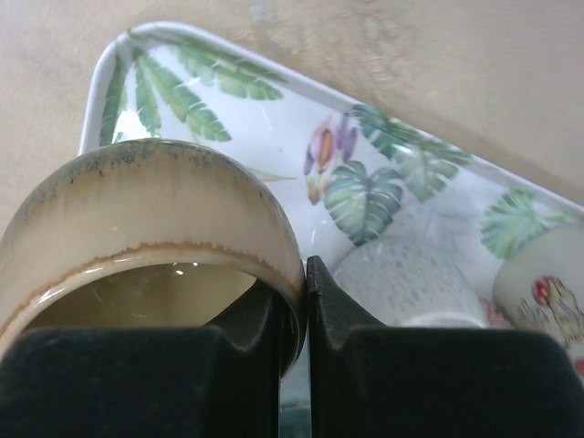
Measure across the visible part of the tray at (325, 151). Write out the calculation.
Physical size ≈ 31.3 cm
Edges: (94, 69), (504, 260)
Size in pixels = √((504 − 94)² + (260 − 69)²) = 452 px
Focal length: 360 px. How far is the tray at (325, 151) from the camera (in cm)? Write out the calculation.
Depth = focal length × physical size ÷ size in pixels = 360 × 31.3 ÷ 452 = 24.9 cm
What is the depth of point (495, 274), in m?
0.299
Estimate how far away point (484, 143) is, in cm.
24.5
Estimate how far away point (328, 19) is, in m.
0.197
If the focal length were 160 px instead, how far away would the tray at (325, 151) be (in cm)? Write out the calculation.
Depth = focal length × physical size ÷ size in pixels = 160 × 31.3 ÷ 452 = 11.1 cm
